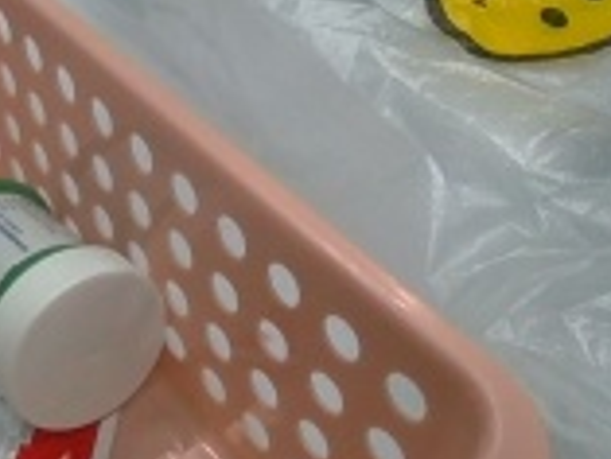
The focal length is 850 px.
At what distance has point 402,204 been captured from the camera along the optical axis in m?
0.270

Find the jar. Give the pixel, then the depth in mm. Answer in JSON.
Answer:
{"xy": [40, 301], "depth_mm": 170}

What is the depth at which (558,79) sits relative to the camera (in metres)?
0.329

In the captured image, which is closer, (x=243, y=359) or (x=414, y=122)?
(x=243, y=359)

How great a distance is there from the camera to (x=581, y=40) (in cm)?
35.1

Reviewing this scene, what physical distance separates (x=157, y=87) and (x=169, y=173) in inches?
0.69

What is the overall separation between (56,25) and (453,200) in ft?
0.465

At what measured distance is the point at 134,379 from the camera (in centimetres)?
19.5

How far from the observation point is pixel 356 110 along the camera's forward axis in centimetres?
29.8

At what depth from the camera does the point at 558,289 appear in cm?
25.4

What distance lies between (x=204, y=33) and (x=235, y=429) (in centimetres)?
17.7

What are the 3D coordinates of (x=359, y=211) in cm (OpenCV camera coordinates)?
(1.6, -0.6, 26.6)

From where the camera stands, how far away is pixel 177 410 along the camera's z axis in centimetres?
20.8

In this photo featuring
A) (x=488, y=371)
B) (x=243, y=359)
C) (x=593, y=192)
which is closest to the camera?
(x=488, y=371)

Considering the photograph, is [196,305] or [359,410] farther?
[196,305]

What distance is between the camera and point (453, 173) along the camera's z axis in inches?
11.12

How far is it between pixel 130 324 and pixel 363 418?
2.44 inches

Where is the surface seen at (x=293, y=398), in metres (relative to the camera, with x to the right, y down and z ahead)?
(-0.003, 0.033, 0.167)
